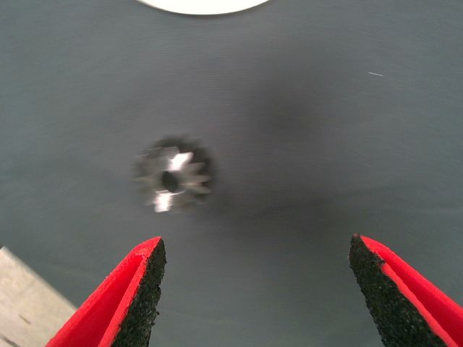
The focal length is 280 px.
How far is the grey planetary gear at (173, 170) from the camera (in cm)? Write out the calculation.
Actual span ~ 4.3 cm
Edge pixels: (158, 141), (190, 204)
Apparent span = sqrt((190 - 158)**2 + (204 - 141)**2) = 71 px
Distance = focal length * actual span / apparent span = 280 * 4.3 / 71 = 17.0 cm
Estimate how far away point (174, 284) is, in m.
0.220
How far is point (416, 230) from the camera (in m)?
0.174
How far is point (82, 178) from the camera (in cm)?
18.3
